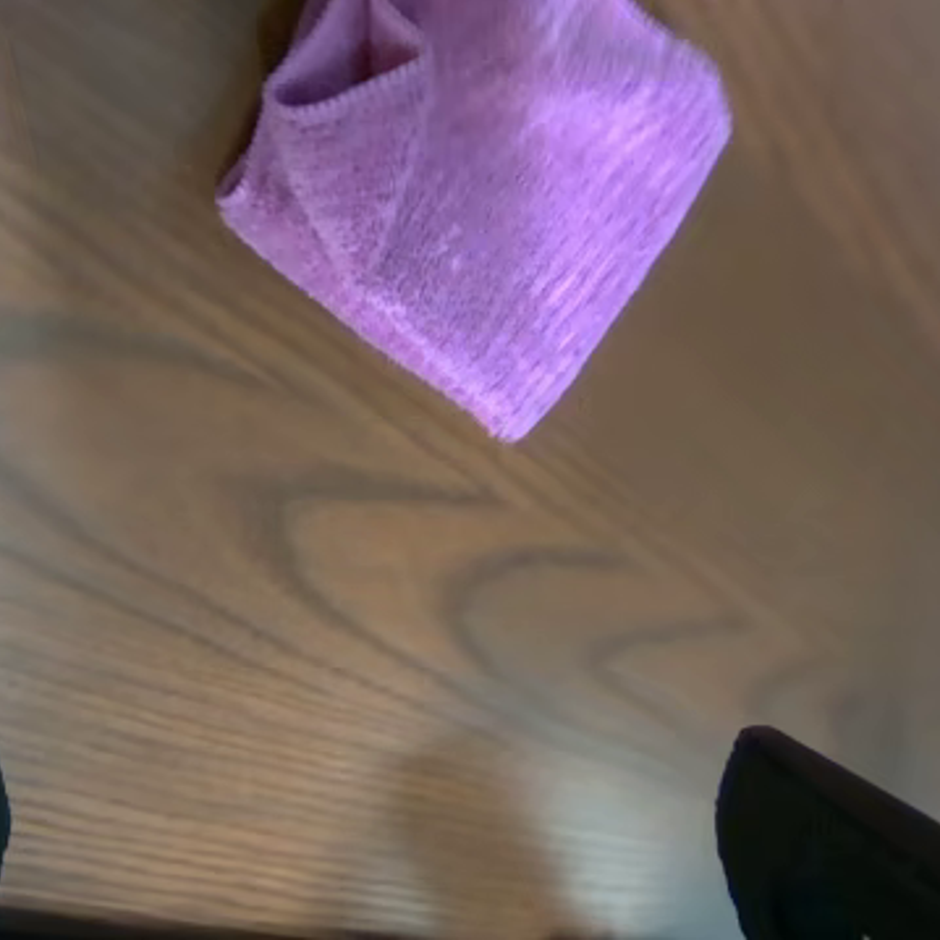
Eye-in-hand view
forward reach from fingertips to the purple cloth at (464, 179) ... 20.6cm
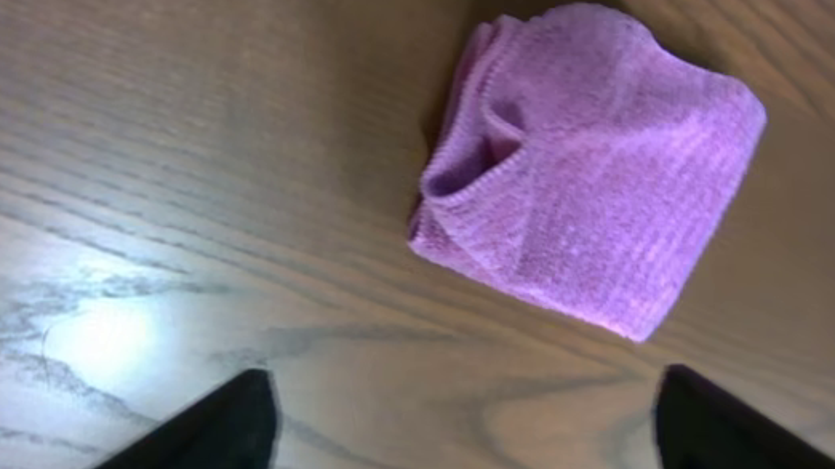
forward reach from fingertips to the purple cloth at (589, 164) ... 14.2cm
